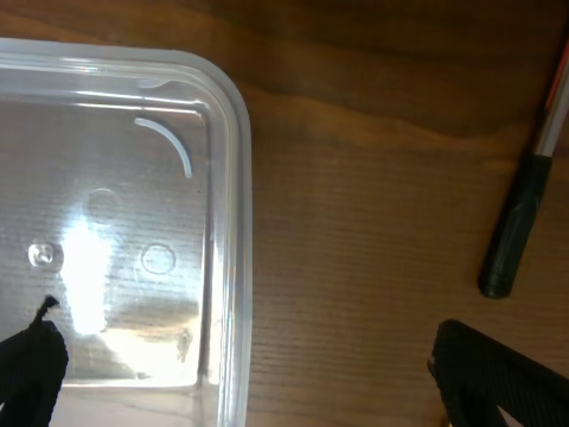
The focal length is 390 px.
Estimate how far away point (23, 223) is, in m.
0.199
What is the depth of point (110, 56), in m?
0.183
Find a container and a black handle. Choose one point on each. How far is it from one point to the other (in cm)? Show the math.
Container: at (61, 155), depth ≈ 19.3 cm
Black handle: at (526, 191), depth ≈ 20.5 cm
Difference across the image ≈ 24.5 cm
Depth difference = 20.5 - 19.3 = 1.2 cm
Straight-line distance = √(difference across the image² + depth difference²) = √(24.5² + 1.2²) = 24.5 cm
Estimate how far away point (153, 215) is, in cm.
20.3
